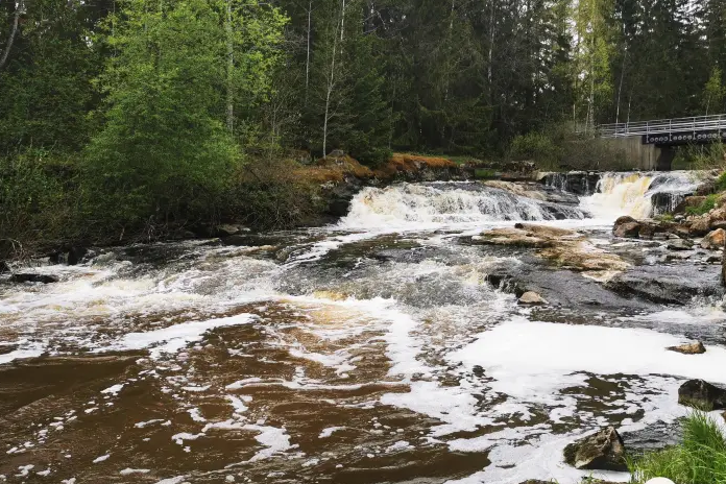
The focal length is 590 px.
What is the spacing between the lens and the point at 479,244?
1373cm

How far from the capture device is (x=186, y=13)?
1553cm

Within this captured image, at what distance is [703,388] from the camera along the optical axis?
16.3 feet

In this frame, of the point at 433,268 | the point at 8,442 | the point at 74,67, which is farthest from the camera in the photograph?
the point at 74,67

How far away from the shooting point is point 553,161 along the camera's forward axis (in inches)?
1113

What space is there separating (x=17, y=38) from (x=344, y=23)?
11554 mm

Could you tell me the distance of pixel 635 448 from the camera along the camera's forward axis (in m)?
4.28

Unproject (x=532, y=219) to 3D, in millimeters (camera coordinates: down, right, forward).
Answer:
(-769, 5824, 19945)

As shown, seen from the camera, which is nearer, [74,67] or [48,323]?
[48,323]

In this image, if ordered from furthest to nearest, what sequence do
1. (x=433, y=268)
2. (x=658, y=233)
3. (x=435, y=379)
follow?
(x=658, y=233) → (x=433, y=268) → (x=435, y=379)

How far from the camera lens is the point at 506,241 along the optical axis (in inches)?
534

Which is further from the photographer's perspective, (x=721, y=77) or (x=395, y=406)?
(x=721, y=77)

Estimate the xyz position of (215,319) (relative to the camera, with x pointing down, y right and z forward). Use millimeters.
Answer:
(1107, -2094, 8641)

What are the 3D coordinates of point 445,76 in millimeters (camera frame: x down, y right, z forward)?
(-7880, 3966, 27859)

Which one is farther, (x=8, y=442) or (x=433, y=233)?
(x=433, y=233)

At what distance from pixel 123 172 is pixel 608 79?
32.0m

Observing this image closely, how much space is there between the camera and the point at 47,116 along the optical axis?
1776 cm

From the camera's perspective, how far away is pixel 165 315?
8946 millimetres

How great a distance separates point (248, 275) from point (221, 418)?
6.25 metres

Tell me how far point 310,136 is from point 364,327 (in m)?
16.9

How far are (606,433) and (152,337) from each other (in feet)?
18.8

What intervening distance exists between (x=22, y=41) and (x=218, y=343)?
17428mm

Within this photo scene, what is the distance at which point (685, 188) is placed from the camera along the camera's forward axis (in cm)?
1900
